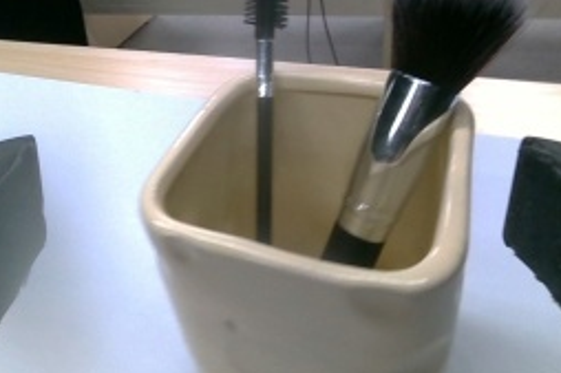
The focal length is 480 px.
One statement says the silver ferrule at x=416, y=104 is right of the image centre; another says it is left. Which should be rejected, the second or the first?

the second

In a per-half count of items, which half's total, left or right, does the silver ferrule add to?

right

